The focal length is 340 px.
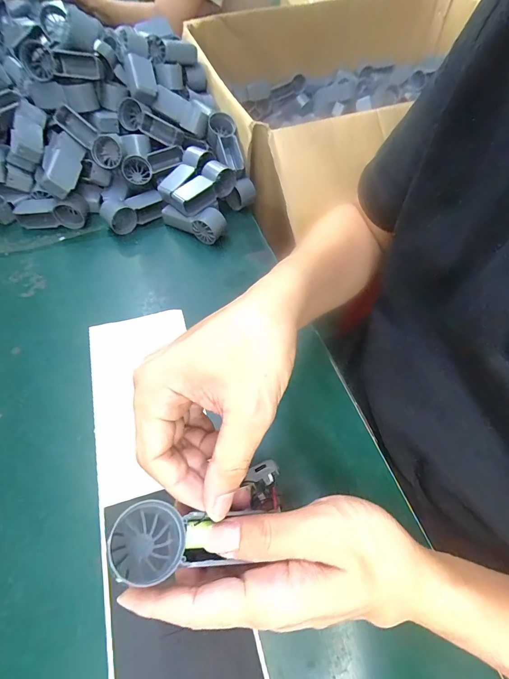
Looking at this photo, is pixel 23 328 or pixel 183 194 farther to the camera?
pixel 183 194

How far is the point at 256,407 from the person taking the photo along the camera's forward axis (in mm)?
180

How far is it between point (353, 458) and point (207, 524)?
0.185 meters

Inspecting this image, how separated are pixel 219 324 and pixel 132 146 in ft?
1.407

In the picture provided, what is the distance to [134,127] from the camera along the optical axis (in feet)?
1.694

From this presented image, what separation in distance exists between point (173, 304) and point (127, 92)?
33.6 cm

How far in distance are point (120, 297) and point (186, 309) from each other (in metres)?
0.082

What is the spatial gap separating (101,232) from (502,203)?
46.9 cm

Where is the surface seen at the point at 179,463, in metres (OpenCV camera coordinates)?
(-0.042, 0.069, 0.191)

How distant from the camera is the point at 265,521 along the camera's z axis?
190 millimetres

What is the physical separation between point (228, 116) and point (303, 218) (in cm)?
19.7

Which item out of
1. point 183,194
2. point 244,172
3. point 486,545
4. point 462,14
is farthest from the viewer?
point 462,14

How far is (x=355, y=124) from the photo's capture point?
472 millimetres

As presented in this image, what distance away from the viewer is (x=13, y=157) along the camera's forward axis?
0.473m

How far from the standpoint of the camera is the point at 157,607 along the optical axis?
0.585 feet

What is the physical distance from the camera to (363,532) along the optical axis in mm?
183

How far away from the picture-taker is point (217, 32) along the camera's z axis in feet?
2.293

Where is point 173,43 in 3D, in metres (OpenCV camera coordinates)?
(-0.129, -0.471, 0.544)

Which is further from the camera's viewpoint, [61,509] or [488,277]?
[61,509]

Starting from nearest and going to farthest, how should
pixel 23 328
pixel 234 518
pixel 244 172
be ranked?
1. pixel 234 518
2. pixel 23 328
3. pixel 244 172

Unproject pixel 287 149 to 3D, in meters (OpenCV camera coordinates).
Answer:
(0.044, -0.253, 0.456)

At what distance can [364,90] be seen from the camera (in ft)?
2.737
